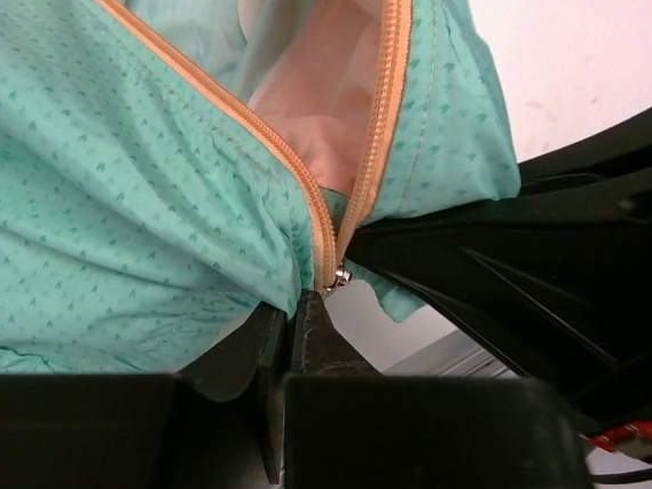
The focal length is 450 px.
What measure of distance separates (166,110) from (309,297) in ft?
0.25

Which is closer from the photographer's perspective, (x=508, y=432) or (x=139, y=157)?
(x=508, y=432)

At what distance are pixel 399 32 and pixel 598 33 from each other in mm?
413

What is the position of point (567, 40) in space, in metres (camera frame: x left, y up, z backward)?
(-0.210, 0.177, -0.397)

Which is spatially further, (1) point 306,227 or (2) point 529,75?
(2) point 529,75

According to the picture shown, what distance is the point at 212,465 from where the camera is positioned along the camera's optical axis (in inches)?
2.14

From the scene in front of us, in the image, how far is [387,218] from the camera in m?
0.13

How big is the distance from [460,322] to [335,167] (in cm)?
6.6

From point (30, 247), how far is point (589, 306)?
0.17 metres

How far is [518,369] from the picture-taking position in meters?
0.13

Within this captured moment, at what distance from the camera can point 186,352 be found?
0.594ft

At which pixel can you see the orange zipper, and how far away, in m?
[320,218], 0.141 m

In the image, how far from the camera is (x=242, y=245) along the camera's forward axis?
13.4 cm

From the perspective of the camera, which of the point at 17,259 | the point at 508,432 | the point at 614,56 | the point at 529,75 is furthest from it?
the point at 614,56

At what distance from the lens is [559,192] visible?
0.357ft

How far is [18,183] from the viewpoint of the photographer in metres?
0.15

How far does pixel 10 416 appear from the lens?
0.03m

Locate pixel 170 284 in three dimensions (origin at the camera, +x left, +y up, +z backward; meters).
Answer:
(0.055, -0.014, -0.156)
